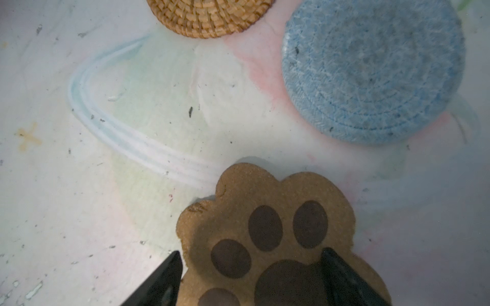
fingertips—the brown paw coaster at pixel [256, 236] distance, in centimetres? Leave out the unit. 1.2
